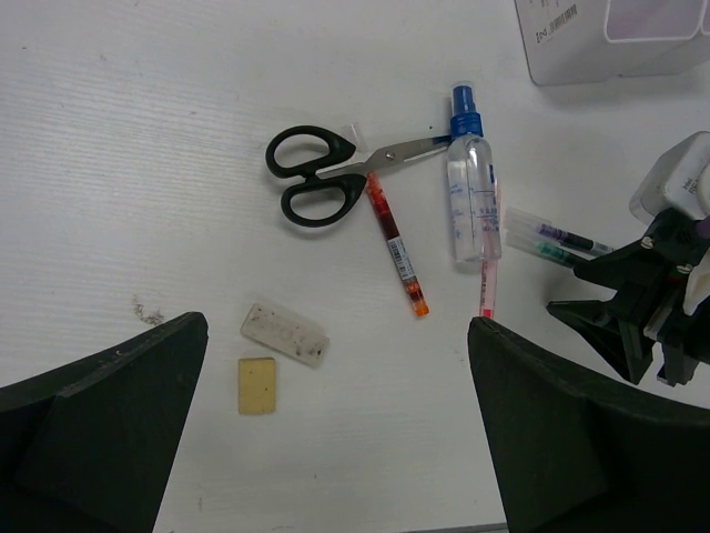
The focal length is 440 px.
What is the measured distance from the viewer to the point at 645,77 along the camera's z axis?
0.395 metres

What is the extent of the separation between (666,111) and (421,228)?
28.5cm

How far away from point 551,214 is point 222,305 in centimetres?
26.8

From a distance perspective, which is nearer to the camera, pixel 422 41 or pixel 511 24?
pixel 422 41

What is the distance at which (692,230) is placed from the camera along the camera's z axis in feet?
0.615

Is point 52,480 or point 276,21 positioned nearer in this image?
point 52,480

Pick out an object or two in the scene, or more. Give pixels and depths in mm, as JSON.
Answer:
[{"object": "blue cap", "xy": [466, 122], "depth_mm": 309}, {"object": "black-handled scissors", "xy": [316, 183], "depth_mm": 275}]

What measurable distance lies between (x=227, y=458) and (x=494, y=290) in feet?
0.724

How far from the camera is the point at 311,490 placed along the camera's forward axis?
0.924ft

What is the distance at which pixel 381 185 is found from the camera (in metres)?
0.308

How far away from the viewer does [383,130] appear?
31.1cm

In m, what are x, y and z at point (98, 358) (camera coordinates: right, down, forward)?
(-0.059, 0.020, 0.101)

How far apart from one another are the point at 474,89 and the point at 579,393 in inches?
12.21

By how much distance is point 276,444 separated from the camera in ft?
0.907

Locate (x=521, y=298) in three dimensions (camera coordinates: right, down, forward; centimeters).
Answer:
(13.5, 1.9, 34.0)

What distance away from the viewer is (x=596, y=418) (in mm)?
72

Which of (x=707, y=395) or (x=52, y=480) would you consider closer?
(x=52, y=480)

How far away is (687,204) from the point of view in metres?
0.183
